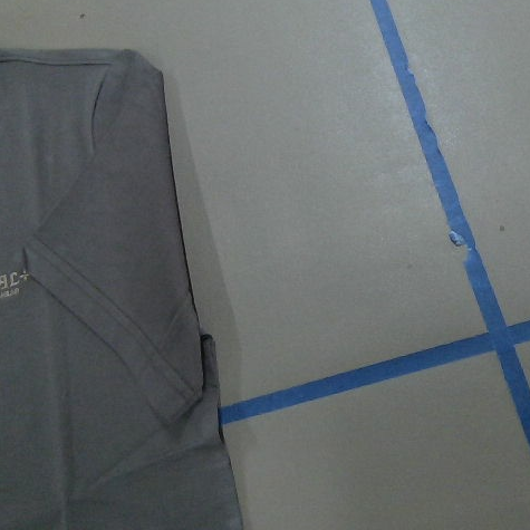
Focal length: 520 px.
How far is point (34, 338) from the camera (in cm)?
33.6
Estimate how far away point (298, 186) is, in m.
0.325
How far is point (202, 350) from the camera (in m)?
0.309
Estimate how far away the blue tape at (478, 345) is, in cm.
29.1
